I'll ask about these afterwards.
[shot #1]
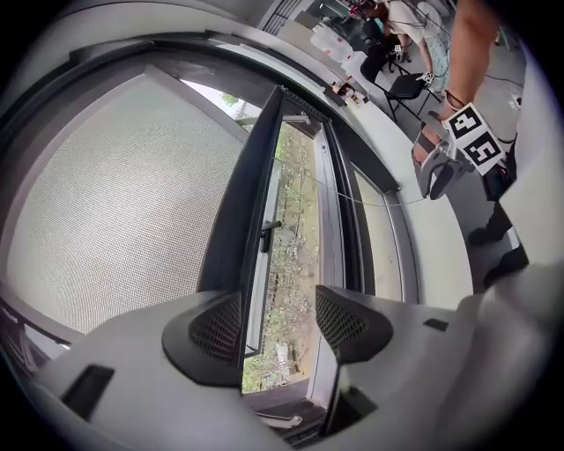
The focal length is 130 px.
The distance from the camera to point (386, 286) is 0.656 metres.
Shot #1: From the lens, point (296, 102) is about 0.380 metres away.
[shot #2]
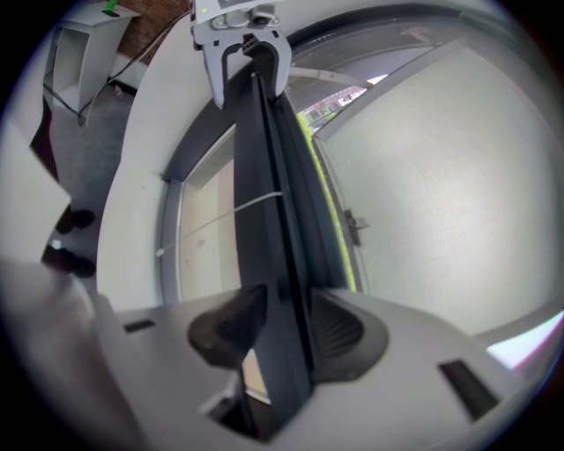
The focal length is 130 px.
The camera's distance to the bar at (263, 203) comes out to 0.139 metres.
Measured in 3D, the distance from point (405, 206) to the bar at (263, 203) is 0.376 metres.
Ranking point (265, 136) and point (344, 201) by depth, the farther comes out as point (344, 201).
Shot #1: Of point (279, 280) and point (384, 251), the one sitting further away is point (279, 280).
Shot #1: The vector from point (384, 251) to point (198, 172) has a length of 1.027 metres.
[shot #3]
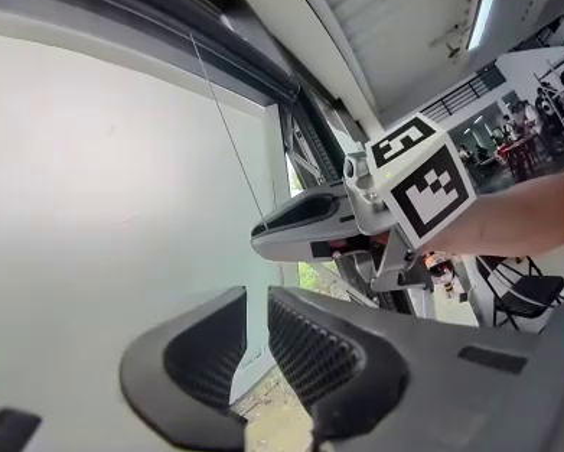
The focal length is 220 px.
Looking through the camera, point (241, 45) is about 0.367 metres away.
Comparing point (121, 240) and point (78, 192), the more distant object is point (121, 240).
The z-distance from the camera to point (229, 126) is 0.510 metres.
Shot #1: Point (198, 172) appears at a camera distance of 0.367 metres.
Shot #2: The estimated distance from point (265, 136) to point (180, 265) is 0.711 metres.
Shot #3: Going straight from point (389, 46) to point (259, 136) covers 2.531 metres.
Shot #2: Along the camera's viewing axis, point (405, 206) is 0.283 metres out.
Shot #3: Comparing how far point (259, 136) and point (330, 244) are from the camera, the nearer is point (330, 244).
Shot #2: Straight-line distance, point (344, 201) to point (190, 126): 0.642 metres.
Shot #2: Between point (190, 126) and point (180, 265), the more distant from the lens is point (180, 265).
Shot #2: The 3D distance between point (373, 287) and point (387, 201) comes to 0.257 metres.
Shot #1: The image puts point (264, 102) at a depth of 0.405 metres.
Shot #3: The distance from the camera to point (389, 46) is 1.875 metres.
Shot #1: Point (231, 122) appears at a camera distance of 0.460 metres.
